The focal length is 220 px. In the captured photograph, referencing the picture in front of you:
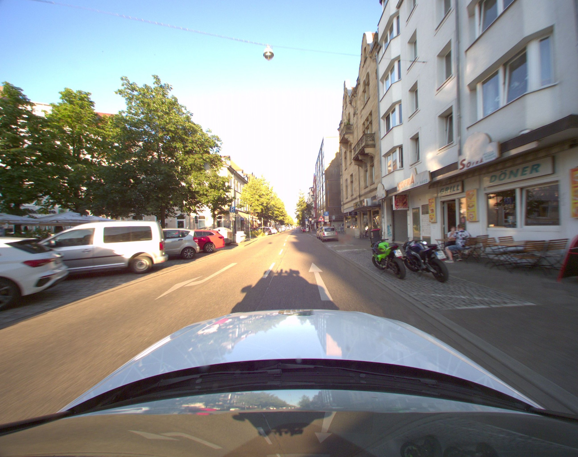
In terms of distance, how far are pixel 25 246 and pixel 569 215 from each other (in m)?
12.5

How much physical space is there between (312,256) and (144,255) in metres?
7.59

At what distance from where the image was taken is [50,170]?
600 inches

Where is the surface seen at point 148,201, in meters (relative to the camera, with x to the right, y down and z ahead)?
(-8.88, -1.54, 13.30)

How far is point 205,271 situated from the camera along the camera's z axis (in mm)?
8065

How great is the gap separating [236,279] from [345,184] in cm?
2636

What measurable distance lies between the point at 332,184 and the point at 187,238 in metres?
44.6

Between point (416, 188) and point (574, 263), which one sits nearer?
point (574, 263)

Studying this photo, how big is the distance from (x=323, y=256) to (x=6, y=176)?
20464 millimetres

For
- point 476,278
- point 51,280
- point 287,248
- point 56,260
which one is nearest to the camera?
point 51,280

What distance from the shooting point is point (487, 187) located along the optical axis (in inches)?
312

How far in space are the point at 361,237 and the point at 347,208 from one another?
22.3ft

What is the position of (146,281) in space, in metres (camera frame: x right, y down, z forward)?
(-4.37, 1.61, 6.46)

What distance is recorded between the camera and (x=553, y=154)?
584 cm

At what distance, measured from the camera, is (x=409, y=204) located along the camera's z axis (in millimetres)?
13269

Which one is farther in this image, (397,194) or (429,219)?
(397,194)

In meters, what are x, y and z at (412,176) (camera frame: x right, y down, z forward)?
(5.91, -2.49, 10.68)

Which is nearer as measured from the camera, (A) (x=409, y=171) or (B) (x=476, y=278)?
(B) (x=476, y=278)

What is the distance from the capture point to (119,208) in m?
11.9

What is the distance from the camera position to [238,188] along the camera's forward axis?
1897 inches

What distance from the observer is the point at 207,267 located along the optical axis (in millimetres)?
8681

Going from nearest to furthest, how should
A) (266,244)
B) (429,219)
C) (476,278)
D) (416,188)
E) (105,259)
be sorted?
(476,278) < (105,259) < (429,219) < (416,188) < (266,244)

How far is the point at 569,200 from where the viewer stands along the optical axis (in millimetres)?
5393
